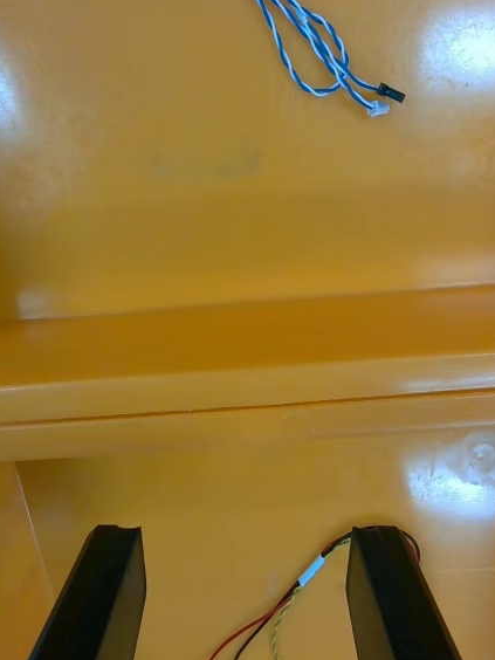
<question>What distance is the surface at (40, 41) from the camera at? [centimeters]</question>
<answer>Roughly 18.4 centimeters from the viewpoint.</answer>
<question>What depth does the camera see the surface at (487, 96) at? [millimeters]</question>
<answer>The camera is 191 millimeters from the surface at (487, 96).</answer>
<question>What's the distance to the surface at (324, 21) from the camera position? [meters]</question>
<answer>It's about 0.180 meters away.</answer>
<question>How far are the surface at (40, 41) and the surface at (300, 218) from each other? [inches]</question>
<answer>About 5.1 inches, straight-line.</answer>
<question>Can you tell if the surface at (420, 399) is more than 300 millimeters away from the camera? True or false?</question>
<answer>false</answer>
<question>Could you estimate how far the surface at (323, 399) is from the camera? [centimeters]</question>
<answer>Estimated at 16.8 centimeters.</answer>
